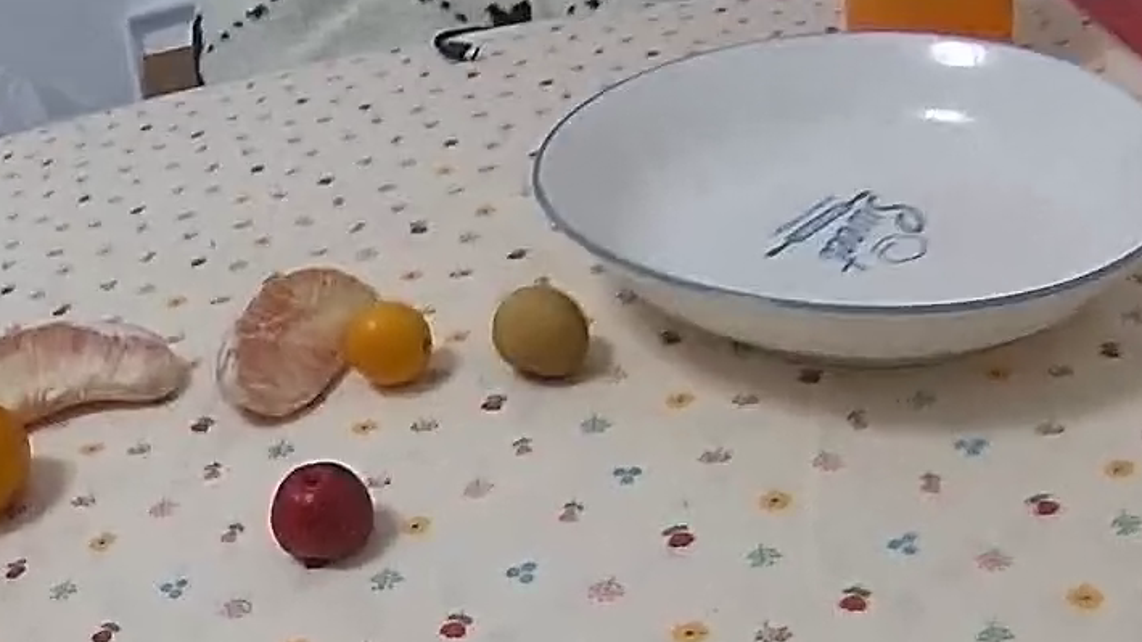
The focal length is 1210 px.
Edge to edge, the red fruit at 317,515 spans 2.5 cm.
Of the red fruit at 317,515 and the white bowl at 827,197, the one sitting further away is the white bowl.
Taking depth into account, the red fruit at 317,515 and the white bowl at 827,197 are 21.0 cm apart.
